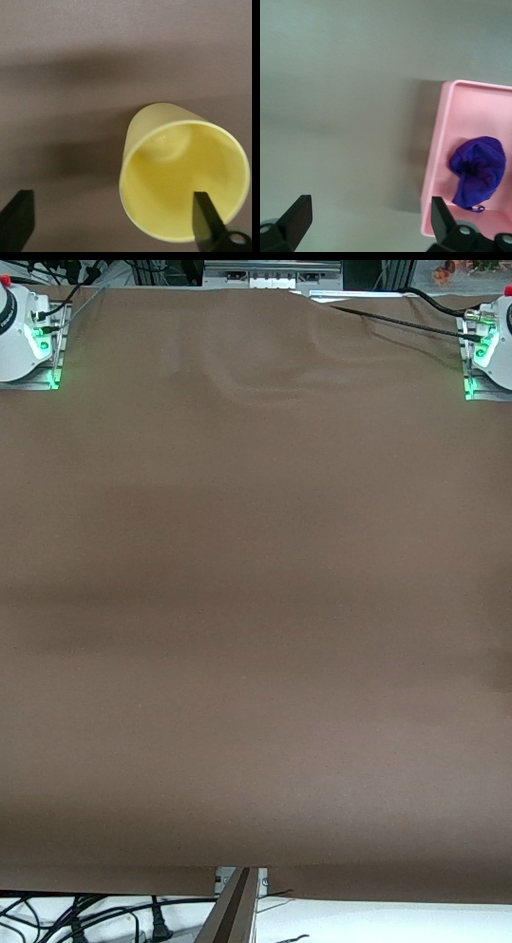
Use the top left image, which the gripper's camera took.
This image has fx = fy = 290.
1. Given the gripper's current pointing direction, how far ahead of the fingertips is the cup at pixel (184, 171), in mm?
Approximately 68 mm
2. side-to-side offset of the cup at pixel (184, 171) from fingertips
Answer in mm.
Right 52 mm
